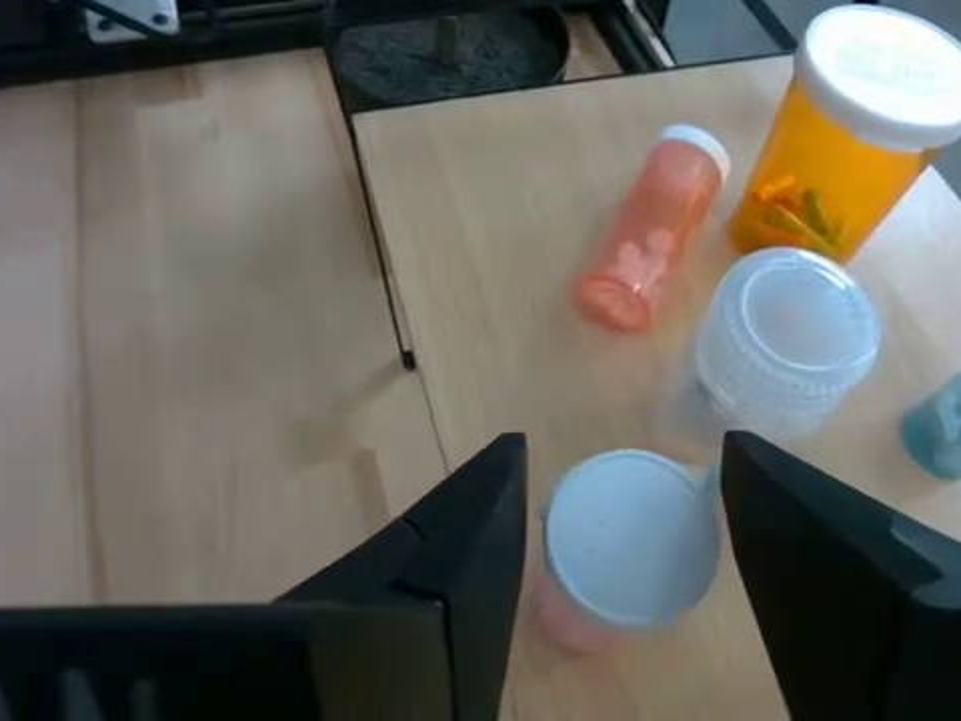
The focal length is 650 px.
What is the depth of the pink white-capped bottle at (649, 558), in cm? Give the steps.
Physical span ≈ 2.5 cm
Endpoints: (542, 539), (716, 570)
Span in the image = √((716 - 542)² + (570 - 539)²) = 177 px
Depth = focal length · physical span / span in the image = 650 · 2.5 / 177 = 9.2 cm
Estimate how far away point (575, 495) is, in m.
0.095
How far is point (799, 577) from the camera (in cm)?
8.1
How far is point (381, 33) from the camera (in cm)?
32.4
